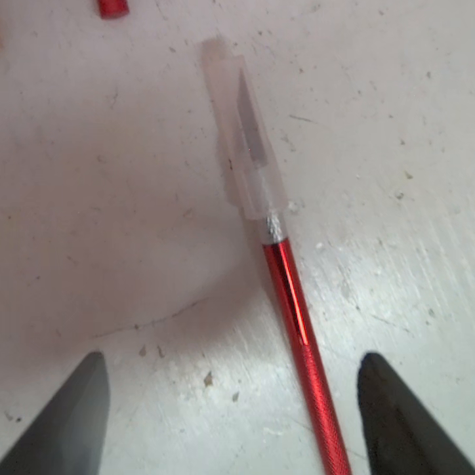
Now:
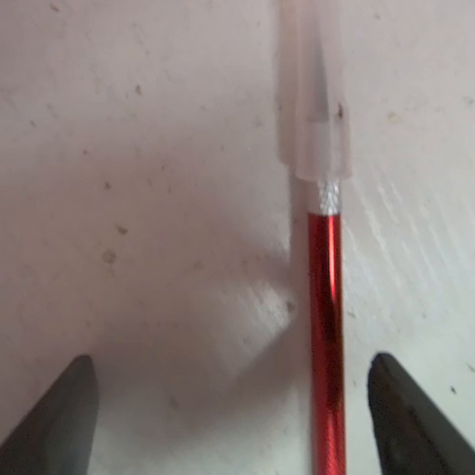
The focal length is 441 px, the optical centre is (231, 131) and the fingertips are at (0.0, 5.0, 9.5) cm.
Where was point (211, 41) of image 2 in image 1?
out of view
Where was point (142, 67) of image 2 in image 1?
[432, 58]
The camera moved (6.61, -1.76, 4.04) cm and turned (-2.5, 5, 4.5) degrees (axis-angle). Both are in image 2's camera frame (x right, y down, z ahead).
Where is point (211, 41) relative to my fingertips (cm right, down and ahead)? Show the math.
In image 1: out of view, so can't triangulate
Estimated depth ≈ 9.9 cm
Right of the camera = (x - centre x) × depth / focal length = (211 - 231) × 9.9 / 441 = -0.4 cm
Down from the camera = (y - centre y) × depth / focal length = (41 - 131) × 9.9 / 441 = -2.0 cm
From the fingertips = (right, down, depth) - fingertips = (-0.4, -2.0, 9.9) - (0.0, 5.0, 9.5) = (-0.4, -7.0, 0.4) cm
Between the fingers? no
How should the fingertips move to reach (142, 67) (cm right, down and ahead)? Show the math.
In image 1: (432, 58)
Lens distortion: small
Without the rotation = (432, 58) rotated by (2.5, -5, -4.5) degrees = (382, 27)
Disparity in x = 382 - 142 = 240 px
Pixels from centre = 382 - 231 = 151 px
Depth = (focal length × move right - pixels from centre × move ahead) / disparity = (441 × 6.61 - 151 × 4.04) / 240 = (2915.01 - 610.04) / 240 = 2304.97 / 240 = 9.6 cm
Right of the camera = (x - centre x) × depth / focal length = (142 - 231) × 9.6 / 441 = -1.9 cm
Down from the camera = (y - centre y) × depth / focal length = (67 - 131) × 9.6 / 441 = -1.4 cm
From the fingertips = (right, down, depth) - fingertips = (-1.9, -1.4, 9.6) - (0.0, 5.0, 9.5) = (-1.9, -6.4, 0.1) cm
Between the fingers? no
